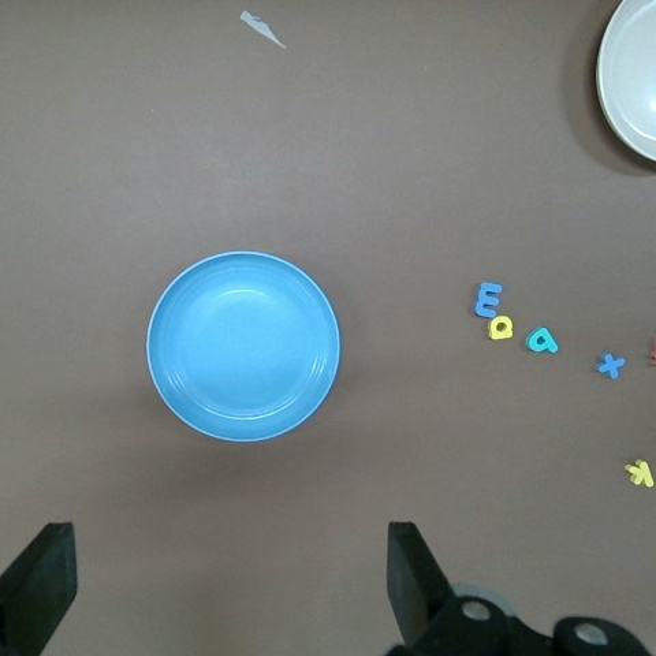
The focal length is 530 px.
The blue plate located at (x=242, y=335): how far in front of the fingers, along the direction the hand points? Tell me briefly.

The approach-axis offset between the TCP and the blue plate located at (x=242, y=335) is 399 millimetres.

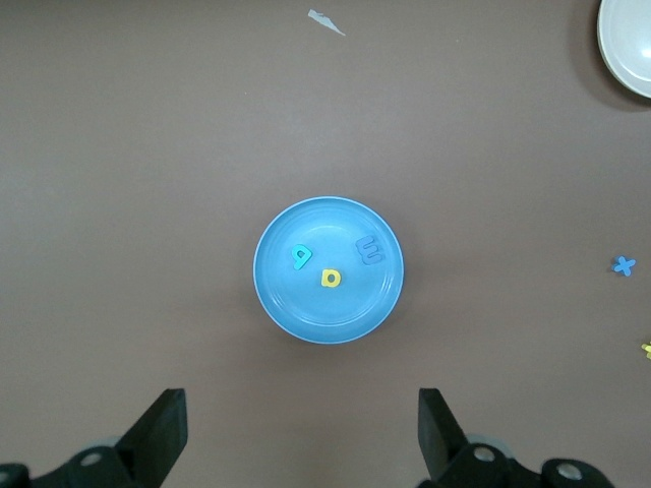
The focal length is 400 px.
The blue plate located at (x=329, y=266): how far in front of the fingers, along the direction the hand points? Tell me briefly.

The approach-axis offset between the TCP and the blue plate located at (x=329, y=266) is 373 millimetres.

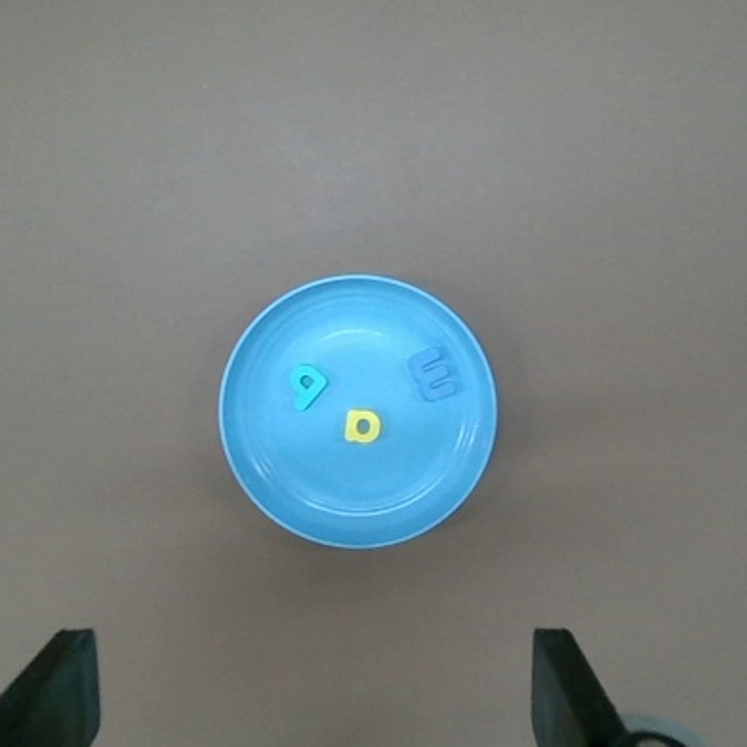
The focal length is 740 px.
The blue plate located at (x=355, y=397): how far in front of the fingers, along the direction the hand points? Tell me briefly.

The approach-axis offset between the TCP and the blue plate located at (x=355, y=397) is 380 millimetres.

